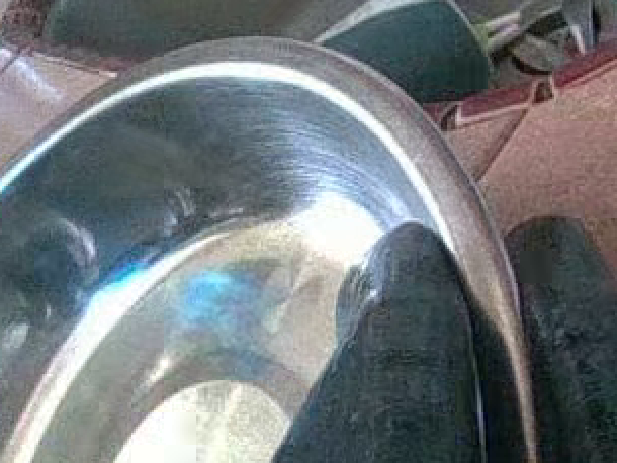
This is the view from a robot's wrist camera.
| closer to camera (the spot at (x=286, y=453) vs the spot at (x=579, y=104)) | The spot at (x=286, y=453) |
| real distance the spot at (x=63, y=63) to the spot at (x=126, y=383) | 18 centimetres |
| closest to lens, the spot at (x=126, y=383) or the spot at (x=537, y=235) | The spot at (x=537, y=235) |
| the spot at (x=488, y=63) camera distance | 39 centimetres |
